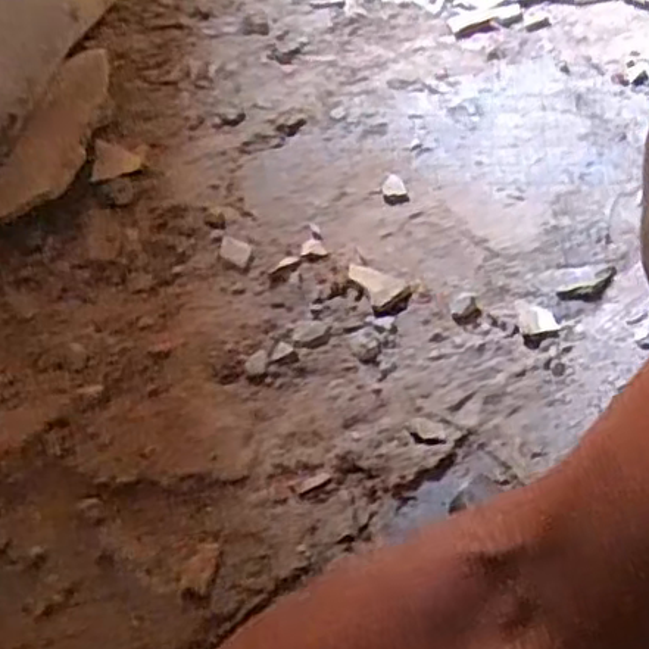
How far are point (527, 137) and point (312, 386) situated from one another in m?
0.338

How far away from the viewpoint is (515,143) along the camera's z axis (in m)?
0.821

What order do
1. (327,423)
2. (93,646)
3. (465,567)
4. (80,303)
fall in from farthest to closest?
(80,303)
(327,423)
(93,646)
(465,567)

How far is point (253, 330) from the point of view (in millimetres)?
729

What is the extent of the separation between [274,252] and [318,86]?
0.805 feet

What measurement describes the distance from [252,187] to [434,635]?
1.975ft

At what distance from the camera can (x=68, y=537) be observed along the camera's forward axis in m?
0.643

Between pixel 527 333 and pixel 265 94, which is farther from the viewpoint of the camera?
pixel 265 94

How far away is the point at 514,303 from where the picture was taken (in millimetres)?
703

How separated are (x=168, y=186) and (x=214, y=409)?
26.5 centimetres

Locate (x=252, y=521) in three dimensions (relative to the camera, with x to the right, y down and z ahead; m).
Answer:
(-0.051, 0.143, 0.636)

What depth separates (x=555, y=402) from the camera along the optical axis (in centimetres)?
64.5

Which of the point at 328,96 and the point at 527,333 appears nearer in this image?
the point at 527,333

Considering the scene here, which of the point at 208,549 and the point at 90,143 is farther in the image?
the point at 90,143

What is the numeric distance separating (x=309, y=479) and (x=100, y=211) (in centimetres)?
36.6

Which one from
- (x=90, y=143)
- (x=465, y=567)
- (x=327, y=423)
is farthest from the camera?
(x=90, y=143)

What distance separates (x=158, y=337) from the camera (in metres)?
0.738

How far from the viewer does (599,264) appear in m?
0.729

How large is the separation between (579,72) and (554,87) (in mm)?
34

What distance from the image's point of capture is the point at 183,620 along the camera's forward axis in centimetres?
60.2

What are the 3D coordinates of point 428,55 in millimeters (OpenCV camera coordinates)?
(117, -298, 930)

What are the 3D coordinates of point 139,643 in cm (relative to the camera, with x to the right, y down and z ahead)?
(-12.3, 21.4, 59.6)

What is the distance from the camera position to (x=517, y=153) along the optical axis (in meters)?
0.814
